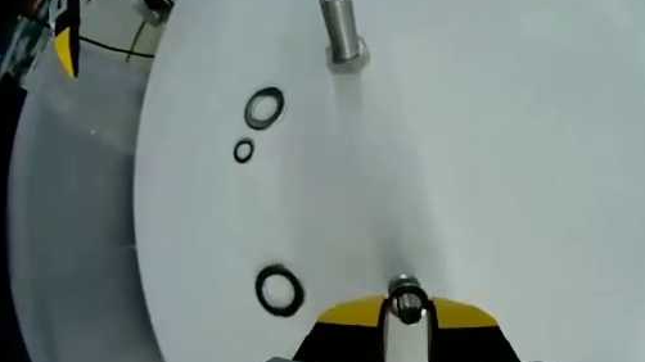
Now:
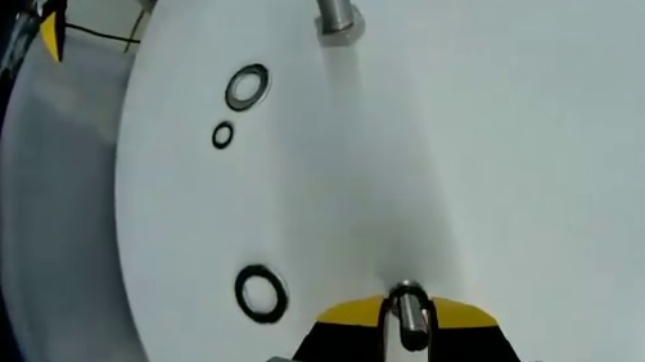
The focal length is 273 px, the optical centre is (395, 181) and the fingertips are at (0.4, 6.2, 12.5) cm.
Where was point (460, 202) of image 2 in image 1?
[453, 212]
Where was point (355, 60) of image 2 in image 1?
[361, 86]
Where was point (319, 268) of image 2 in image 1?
[331, 268]
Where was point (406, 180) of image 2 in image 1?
[406, 193]
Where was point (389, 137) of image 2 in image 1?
[392, 156]
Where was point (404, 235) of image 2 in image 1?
[404, 241]
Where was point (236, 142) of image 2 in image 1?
[255, 158]
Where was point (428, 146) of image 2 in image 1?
[425, 163]
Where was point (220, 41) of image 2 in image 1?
[236, 63]
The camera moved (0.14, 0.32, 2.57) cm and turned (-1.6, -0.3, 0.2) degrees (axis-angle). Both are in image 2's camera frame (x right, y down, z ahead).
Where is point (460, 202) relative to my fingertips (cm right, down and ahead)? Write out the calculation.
In image 1: (453, 212)
Lens distortion: small
Corrected for the turn = (453, 212) rotated by (1.6, 0.3, -0.2) degrees = (454, 204)
Parallax in x = 454 - 460 = -6 px, too small to triangulate
Depth by eye ≈ 13.9 cm
Right of the camera = (x - centre x) · depth / focal length = (460 - 395) · 13.9 / 273 = 3.3 cm
Down from the camera = (y - centre y) · depth / focal length = (202 - 181) · 13.9 / 273 = 1.1 cm
Offset = (right, down, depth) - fingertips = (3.3, 1.1, 13.9) - (0.4, 6.2, 12.5) = (2.9, -5.1, 1.4) cm
Between the fingers? no
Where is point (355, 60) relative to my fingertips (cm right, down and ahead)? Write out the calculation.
In image 1: (361, 86)
Lens distortion: too large to triangulate
Depth by eye ≈ 15.5 cm
Right of the camera ≈ -2.5 cm
Down from the camera ≈ -7.4 cm
Offset = (right, down, depth) - fingertips = (-2.5, -7.4, 15.5) - (0.4, 6.2, 12.5) = (-2.9, -13.6, 3.0) cm
Between the fingers? no
